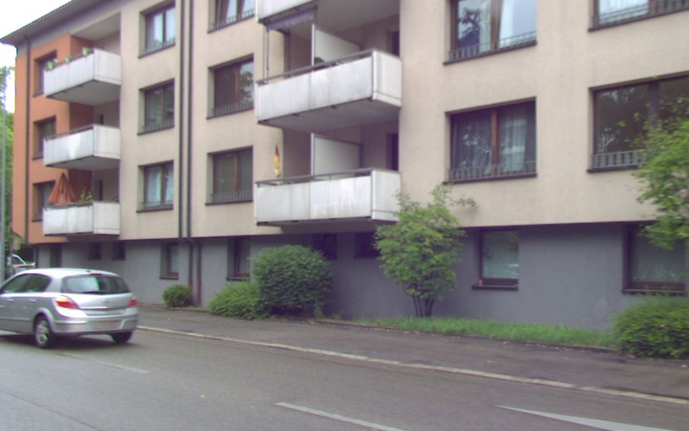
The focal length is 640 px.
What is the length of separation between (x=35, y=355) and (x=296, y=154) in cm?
957

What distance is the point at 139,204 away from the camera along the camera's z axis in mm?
24305

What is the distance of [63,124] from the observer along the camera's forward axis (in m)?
28.6

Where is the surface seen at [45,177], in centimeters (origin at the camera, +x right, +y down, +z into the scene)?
(-1309, -158, 2965)

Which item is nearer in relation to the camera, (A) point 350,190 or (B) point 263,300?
(A) point 350,190

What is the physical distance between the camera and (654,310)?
10184 mm

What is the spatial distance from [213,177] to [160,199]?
309cm

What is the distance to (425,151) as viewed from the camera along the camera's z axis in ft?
50.0

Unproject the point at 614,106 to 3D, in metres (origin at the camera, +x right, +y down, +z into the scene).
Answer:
(6.38, -2.50, 14.70)

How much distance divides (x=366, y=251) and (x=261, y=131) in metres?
5.04

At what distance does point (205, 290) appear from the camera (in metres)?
21.7

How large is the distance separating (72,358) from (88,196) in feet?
61.6

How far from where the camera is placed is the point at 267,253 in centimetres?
1790

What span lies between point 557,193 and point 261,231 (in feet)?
30.8

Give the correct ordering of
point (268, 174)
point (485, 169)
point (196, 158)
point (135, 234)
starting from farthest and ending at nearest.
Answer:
point (135, 234)
point (196, 158)
point (268, 174)
point (485, 169)

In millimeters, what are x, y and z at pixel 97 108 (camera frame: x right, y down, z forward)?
(-10551, -4410, 28831)

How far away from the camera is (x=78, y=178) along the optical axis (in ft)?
93.2

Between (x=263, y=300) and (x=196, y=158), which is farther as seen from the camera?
(x=196, y=158)

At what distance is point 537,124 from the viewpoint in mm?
13142

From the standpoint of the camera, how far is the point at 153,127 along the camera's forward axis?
25.0 metres

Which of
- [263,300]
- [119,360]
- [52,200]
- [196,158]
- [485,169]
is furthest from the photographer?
[52,200]

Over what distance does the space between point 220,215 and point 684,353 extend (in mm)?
14637

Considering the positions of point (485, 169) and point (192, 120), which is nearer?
point (485, 169)
